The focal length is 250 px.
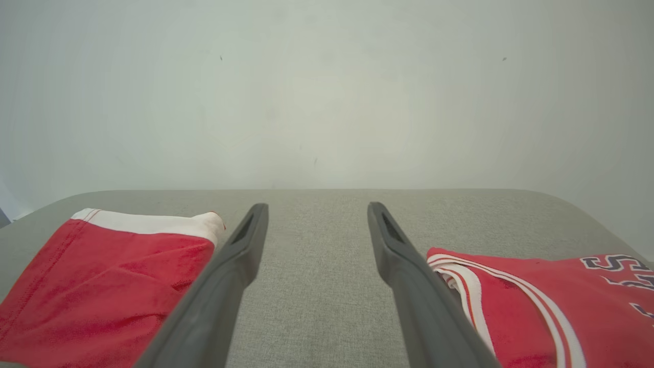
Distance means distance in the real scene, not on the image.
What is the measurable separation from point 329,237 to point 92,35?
0.698m

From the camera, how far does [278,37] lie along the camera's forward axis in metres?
0.483

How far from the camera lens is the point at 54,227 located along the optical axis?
381 millimetres

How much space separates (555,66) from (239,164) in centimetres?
67.2

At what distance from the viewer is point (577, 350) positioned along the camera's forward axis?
14.4 cm

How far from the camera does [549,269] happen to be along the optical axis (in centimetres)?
20.3

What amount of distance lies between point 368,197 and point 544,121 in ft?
1.283

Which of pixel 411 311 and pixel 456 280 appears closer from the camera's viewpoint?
pixel 411 311

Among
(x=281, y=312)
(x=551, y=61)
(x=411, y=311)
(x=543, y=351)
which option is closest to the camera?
(x=411, y=311)

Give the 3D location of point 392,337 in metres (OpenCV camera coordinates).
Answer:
(0.054, 0.121, 0.194)

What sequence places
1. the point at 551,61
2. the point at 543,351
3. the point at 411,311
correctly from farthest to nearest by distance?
1. the point at 551,61
2. the point at 543,351
3. the point at 411,311

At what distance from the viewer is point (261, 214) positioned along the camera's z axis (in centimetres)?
9.7

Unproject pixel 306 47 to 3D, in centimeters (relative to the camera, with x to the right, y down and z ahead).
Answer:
(-3.5, -26.2, 48.4)

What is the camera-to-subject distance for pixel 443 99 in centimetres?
48.7

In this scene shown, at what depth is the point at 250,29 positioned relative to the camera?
0.484 meters

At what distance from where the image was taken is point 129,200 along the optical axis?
0.448 metres

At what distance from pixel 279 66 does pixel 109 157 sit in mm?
549

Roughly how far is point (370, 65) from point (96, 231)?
483 mm

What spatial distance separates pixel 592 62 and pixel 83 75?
1074mm

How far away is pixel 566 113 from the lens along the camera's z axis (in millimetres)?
459

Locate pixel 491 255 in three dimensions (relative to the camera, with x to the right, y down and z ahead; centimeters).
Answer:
(17.9, 7.8, 26.4)

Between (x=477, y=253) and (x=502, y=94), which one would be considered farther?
(x=502, y=94)

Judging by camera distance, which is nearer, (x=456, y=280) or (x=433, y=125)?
(x=456, y=280)
